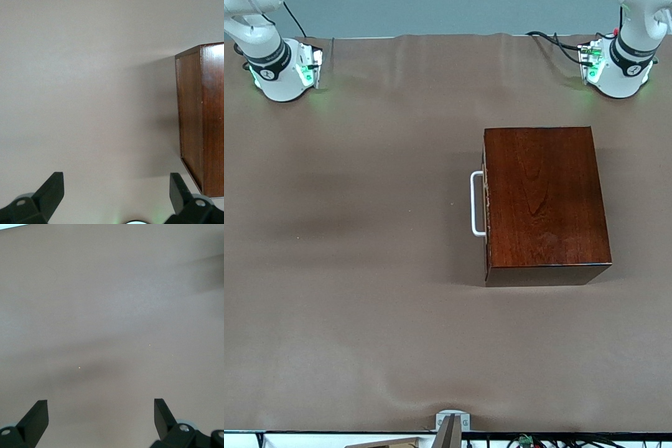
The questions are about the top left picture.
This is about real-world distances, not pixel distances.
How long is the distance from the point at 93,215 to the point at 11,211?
672 mm

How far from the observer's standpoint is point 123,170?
0.636 meters

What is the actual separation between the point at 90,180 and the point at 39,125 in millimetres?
266

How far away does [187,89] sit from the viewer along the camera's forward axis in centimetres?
44.7

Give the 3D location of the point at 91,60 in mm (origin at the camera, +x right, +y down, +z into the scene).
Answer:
(-62, -159, 573)

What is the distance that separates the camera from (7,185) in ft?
2.282

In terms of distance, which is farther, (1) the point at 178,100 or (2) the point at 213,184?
(1) the point at 178,100

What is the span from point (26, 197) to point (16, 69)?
0.580 metres

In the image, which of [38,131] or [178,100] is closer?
[178,100]

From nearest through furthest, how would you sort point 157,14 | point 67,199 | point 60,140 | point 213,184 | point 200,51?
point 200,51 → point 213,184 → point 157,14 → point 60,140 → point 67,199

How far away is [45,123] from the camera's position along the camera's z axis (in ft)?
2.074

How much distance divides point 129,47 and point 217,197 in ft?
1.533

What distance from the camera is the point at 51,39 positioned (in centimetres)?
57.5

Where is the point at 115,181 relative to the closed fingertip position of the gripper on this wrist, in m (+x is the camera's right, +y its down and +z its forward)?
(0.007, 0.185, 0.485)

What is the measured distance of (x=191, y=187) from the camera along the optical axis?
622mm

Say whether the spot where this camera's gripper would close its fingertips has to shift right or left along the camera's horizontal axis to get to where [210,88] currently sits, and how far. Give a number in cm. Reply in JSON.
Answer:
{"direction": "right", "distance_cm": 19.4}

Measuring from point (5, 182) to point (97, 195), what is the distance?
343mm

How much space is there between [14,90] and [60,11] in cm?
29.3

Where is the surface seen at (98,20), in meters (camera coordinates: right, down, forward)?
(-0.040, -0.273, 0.548)

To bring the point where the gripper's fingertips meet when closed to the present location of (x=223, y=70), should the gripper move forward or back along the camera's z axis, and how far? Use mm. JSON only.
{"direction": "forward", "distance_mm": 175}

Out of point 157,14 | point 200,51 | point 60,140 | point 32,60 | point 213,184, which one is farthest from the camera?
point 60,140

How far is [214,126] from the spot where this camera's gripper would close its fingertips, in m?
0.291

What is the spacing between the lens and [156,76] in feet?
1.838

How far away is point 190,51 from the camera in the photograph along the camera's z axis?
0.397 m

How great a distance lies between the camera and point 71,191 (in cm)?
67.5

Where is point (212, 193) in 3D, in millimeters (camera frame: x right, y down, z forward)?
(231, 188, 392)

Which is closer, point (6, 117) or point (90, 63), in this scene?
point (90, 63)
